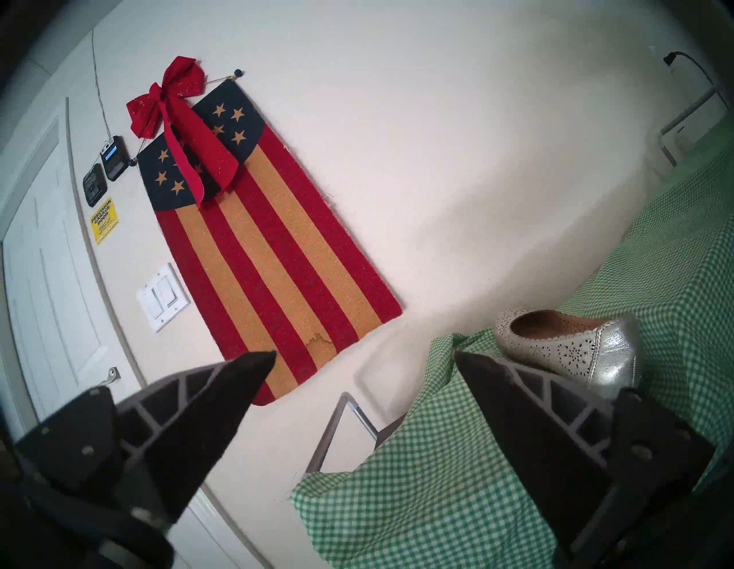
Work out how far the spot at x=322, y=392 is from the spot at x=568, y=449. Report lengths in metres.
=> 0.505 metres
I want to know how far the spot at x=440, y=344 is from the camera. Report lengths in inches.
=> 17.4 inches
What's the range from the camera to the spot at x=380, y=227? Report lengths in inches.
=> 21.2 inches
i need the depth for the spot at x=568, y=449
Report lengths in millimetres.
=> 56 millimetres
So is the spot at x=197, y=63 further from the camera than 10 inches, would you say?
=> Yes
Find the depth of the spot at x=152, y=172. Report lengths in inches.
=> 24.2 inches
